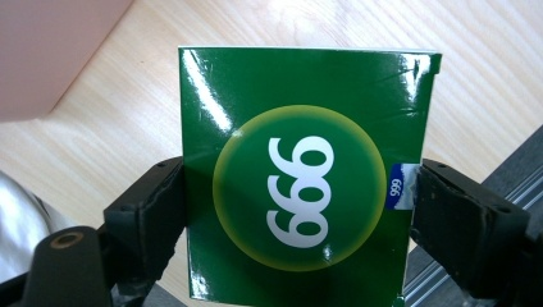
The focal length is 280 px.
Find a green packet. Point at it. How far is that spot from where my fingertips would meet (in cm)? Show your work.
Where the fingertips would meet: pixel (293, 169), depth ~ 11.2 cm
Green packet: pixel (304, 118), depth ~ 8.2 cm
Forward = object depth - fingertip depth = 8.2 - 11.2 = -3.0 cm
Right of the fingertips ~ 0.1 cm
Down from the fingertips ~ -1.7 cm
Total distance = sqrt(forward**2 + right**2 + down**2) = sqrt((-3.0)**2 + 0.1**2 + (-1.7)**2) = 3.4 cm
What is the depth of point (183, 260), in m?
0.254
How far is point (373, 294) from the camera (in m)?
0.091
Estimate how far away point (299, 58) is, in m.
0.078
